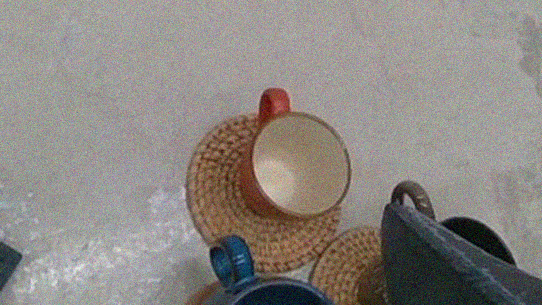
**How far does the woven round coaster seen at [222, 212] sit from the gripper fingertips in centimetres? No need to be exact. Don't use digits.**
Twenty-eight centimetres

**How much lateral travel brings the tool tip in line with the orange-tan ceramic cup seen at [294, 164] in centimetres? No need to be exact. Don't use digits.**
Right by five centimetres

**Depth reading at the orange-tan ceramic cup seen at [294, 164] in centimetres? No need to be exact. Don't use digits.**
Thirty-nine centimetres

